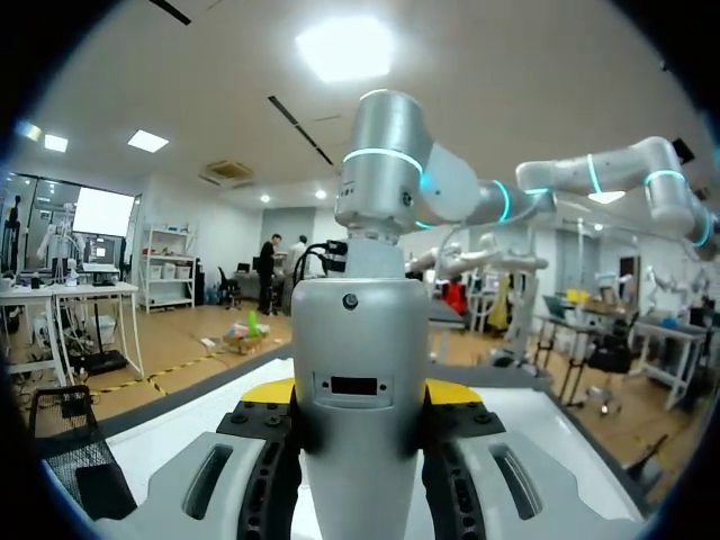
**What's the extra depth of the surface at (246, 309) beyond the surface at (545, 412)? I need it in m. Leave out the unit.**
4.198

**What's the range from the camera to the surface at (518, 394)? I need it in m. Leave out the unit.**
0.368

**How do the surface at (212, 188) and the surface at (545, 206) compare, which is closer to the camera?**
surface at (545, 206)

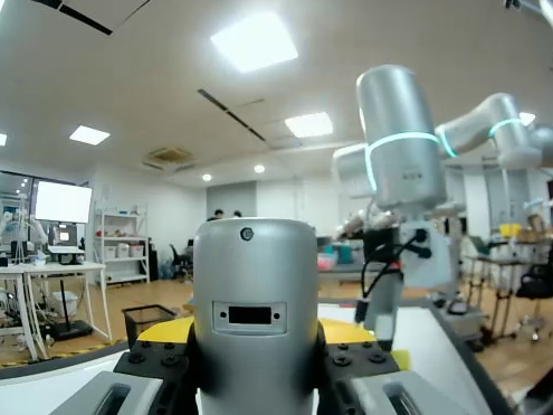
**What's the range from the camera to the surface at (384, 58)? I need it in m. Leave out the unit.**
1.835

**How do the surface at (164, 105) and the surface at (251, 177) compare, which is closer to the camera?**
surface at (164, 105)

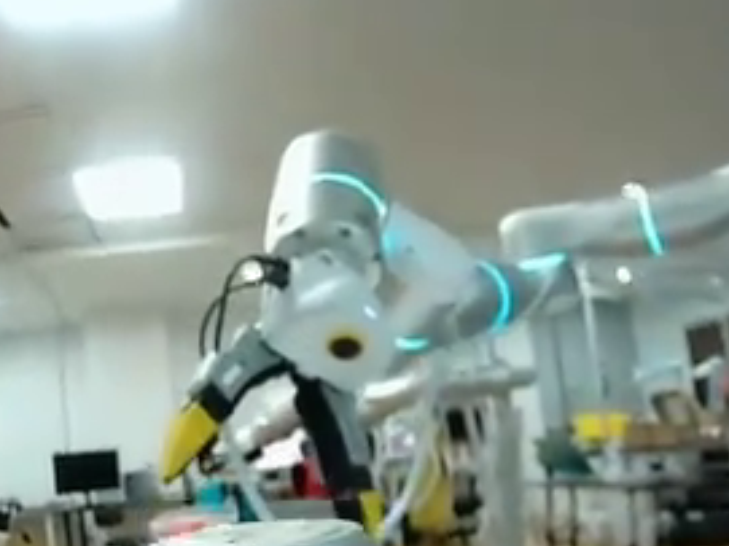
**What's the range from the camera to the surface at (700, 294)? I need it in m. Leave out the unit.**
5.720

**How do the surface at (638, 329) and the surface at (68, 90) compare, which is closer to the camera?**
surface at (68, 90)

